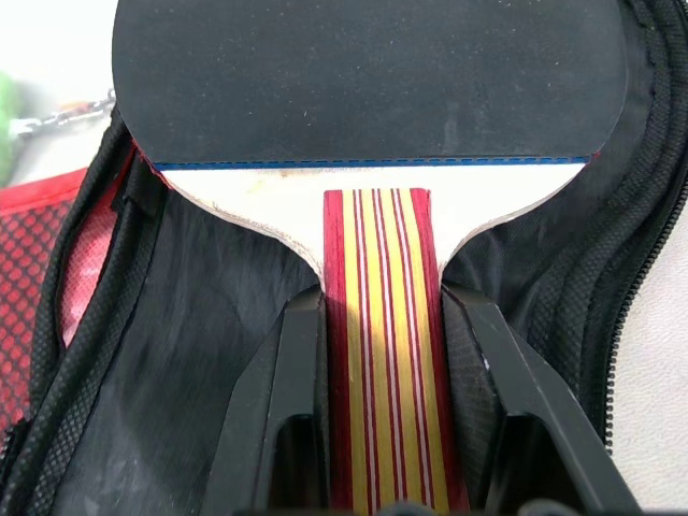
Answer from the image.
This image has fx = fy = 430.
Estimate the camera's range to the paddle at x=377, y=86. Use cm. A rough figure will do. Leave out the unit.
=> 11
